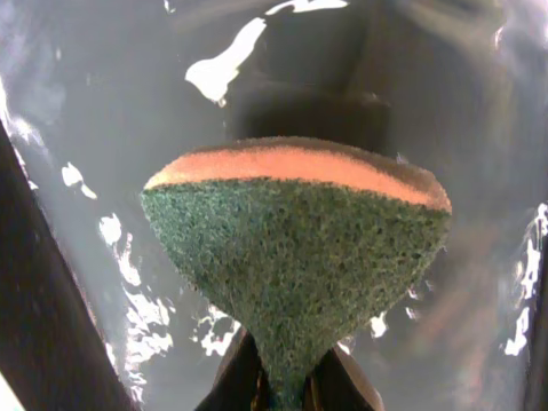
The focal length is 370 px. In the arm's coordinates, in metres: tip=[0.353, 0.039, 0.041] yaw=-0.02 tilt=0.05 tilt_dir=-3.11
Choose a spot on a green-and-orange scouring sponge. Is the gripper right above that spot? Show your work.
Green-and-orange scouring sponge: pixel (299, 244)
Going straight down, the gripper lands at: (289, 253)
Gap right in the image ≈ 0.003 m
Gap up in the image ≈ 0.037 m
Image right, in the arm's axes = (cos(yaw), sin(yaw)) = (cos(-0.02), sin(-0.02)) = (1.000, -0.020)
Image up, in the arm's axes = (-sin(yaw), cos(yaw)) = (0.020, 1.000)
Move = gap right × image right + gap up × image up = 0.003 × (1.000, -0.020) + 0.037 × (0.020, 1.000) = (0.004, 0.037) m
New position = tip + move = (0.353, 0.039) + (0.004, 0.037) = (0.357, 0.076) m
Length of the move = √(0.004² + 0.037²) = 0.037 m
Lined up (within 0.02 m)? 0.037 ≥ 0.02, so no
